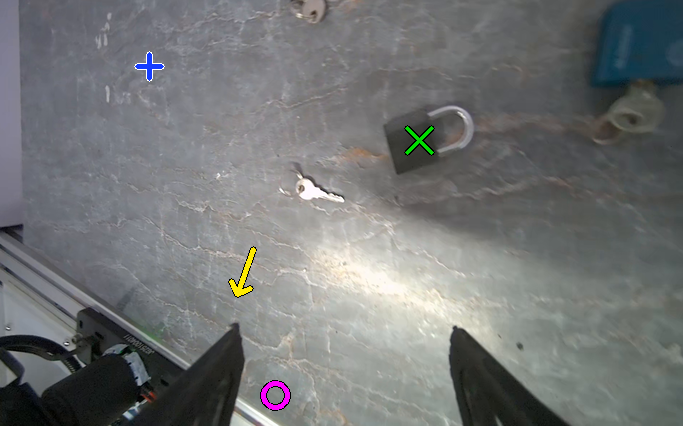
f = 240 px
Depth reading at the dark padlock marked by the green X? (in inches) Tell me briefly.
5.8 inches or so.
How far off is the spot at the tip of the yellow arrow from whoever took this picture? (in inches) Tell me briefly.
It's about 9.2 inches away.
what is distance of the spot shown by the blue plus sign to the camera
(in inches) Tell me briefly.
Its depth is about 9.0 inches.
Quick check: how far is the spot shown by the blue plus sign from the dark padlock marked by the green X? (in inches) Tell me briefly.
About 10.2 inches, straight-line.
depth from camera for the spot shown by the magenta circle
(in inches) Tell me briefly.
It's about 9.3 inches away.
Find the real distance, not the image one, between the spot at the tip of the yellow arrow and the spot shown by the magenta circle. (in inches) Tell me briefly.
About 3.8 inches apart.
